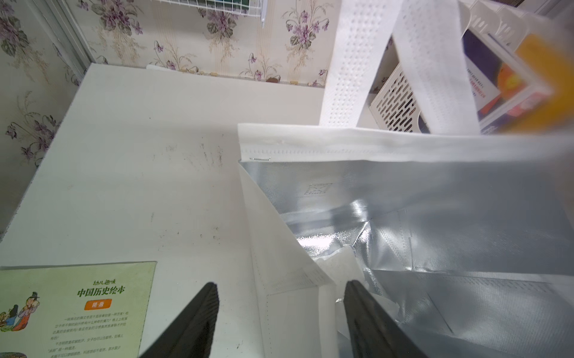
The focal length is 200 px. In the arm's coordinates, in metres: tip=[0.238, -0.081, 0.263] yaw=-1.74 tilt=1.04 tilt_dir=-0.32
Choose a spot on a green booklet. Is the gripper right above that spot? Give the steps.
Green booklet: pixel (72, 311)
Going straight down, the gripper lands at: (243, 303)
Offset right in the picture ≈ -0.221 m
Offset up in the picture ≈ -0.009 m
Picture right, in the arm's axes = (cos(yaw), sin(yaw)) = (cos(-1.74), sin(-1.74)) = (-0.168, -0.986)
Picture up, in the arm's axes = (-sin(yaw), cos(yaw)) = (0.986, -0.168)
Move = offset right × picture right + offset up × picture up = -0.221 × (-0.168, -0.986) + (-0.009) × (0.986, -0.168) = (0.028, 0.219) m
Target = tip + move = (0.238, -0.081) + (0.028, 0.219) = (0.266, 0.138) m
Length of the move = √(0.028² + 0.219²) = 0.221 m
Lined up (within 0.02 m)? 0.221 ≥ 0.02, so no
